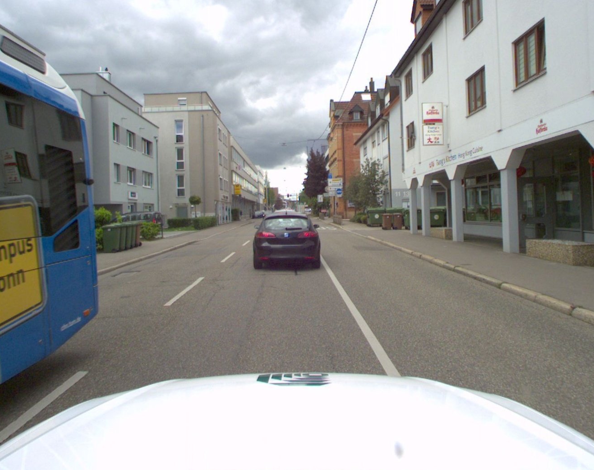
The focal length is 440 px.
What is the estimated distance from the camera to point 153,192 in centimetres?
3817

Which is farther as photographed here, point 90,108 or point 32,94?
point 90,108

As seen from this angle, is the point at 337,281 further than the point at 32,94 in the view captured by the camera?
Yes

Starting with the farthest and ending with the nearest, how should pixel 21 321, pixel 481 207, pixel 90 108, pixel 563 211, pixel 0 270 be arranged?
1. pixel 481 207
2. pixel 563 211
3. pixel 90 108
4. pixel 21 321
5. pixel 0 270

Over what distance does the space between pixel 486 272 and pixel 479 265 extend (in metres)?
0.97

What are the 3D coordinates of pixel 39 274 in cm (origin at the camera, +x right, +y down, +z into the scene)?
(-232, 34, 389)

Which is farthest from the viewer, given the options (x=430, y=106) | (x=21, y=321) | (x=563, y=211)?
(x=430, y=106)

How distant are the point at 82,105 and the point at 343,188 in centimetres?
4114

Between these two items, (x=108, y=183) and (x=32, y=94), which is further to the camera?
(x=108, y=183)

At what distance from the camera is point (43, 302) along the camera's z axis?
12.8 ft

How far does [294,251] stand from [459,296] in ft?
13.8

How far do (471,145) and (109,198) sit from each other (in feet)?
43.2

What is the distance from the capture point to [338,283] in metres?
8.99

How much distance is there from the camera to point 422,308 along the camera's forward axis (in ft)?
22.2

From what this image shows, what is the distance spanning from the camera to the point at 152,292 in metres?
8.55

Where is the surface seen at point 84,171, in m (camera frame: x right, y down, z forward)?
(-2.48, -0.73, 4.99)

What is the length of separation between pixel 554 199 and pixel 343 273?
8830 millimetres

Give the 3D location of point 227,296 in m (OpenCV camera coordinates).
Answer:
(-1.25, 1.06, 7.78)

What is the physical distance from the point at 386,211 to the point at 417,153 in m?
11.4

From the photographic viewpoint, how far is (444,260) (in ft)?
39.0

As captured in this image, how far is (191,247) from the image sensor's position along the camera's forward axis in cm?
2020

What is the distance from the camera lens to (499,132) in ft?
42.9

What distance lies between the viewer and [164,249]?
18080 millimetres
